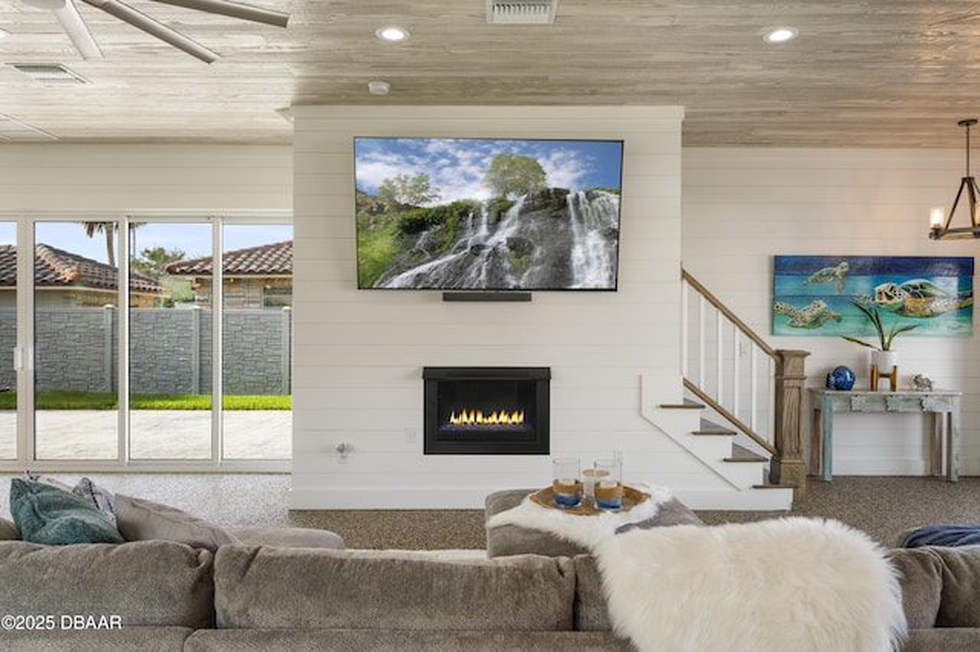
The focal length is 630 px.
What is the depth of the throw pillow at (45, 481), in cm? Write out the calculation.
Endpoints: (23, 474), (73, 488)
Real size ~ 15.7 cm
Size in pixels = sqrt((73 - 23)**2 + (488 - 474)**2) = 52 px
Depth = focal length * real size / size in pixels = 630 * 15.7 / 52 = 190.2 cm
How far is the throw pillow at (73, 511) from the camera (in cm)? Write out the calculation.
Endpoints: (9, 508), (114, 521)
Real size ~ 27.9 cm
Size in pixels = sqrt((114 - 9)**2 + (521 - 508)**2) = 106 px
Depth = focal length * real size / size in pixels = 630 * 27.9 / 106 = 165.8 cm
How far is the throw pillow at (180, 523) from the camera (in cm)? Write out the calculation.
Endpoints: (114, 513), (234, 541)
Real size ~ 33.6 cm
Size in pixels = sqrt((234 - 114)**2 + (541 - 513)**2) = 123 px
Depth = focal length * real size / size in pixels = 630 * 33.6 / 123 = 172.1 cm
